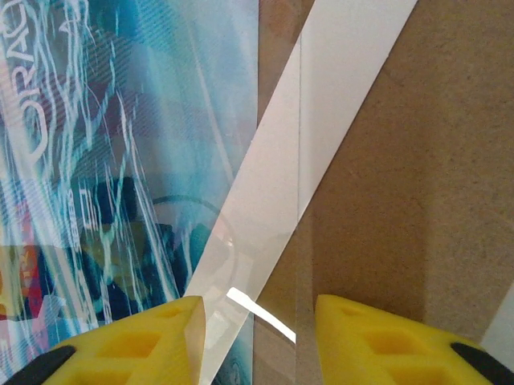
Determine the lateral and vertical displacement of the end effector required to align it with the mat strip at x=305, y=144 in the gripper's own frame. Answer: Right 14 millimeters / up 45 millimeters.
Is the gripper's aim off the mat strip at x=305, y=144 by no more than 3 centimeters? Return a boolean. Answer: False
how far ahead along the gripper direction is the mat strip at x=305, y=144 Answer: Approximately 21 millimeters.
